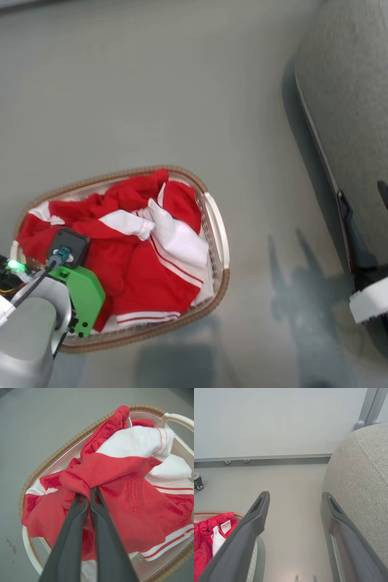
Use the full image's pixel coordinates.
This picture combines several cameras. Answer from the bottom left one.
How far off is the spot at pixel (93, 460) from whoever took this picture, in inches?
About 3.9 in
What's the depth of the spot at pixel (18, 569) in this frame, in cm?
About 32.4 cm
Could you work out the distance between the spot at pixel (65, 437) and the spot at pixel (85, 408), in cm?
About 11.1 cm
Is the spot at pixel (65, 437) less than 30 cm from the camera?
No
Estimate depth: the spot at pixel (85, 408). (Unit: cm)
About 38.9 cm
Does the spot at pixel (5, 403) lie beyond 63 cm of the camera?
No
